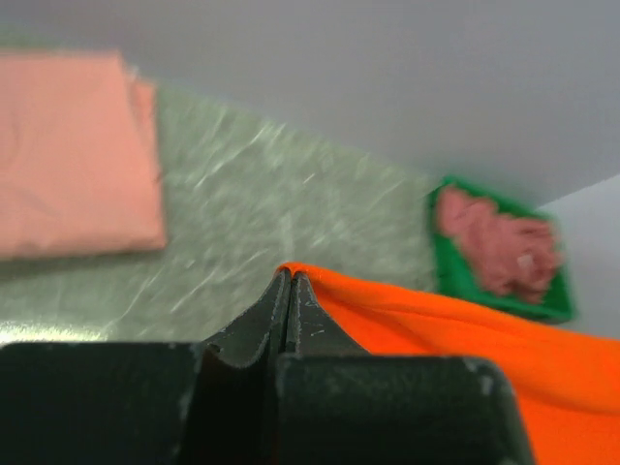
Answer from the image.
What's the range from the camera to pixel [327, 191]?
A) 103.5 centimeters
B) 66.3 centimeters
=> B
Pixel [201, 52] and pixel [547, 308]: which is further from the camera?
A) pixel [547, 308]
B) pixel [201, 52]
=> A
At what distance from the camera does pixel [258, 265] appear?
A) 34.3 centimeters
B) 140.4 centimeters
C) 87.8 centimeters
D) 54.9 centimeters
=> D
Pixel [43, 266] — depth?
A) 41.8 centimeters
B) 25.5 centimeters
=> A
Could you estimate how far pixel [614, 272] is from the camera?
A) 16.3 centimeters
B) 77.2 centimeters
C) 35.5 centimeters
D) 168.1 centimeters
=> B
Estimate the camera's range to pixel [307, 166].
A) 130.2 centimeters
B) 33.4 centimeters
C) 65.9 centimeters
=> C
